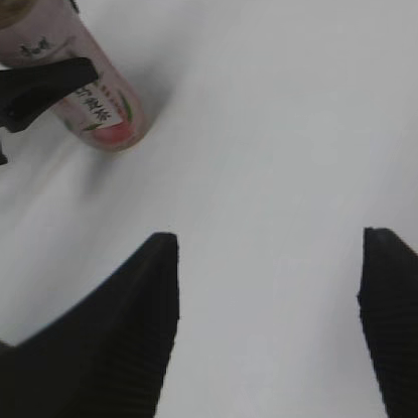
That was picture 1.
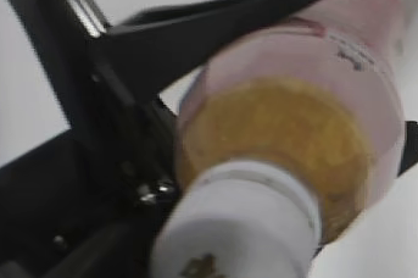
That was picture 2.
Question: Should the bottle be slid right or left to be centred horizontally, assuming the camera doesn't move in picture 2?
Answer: left

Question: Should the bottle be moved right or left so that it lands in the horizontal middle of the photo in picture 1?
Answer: right

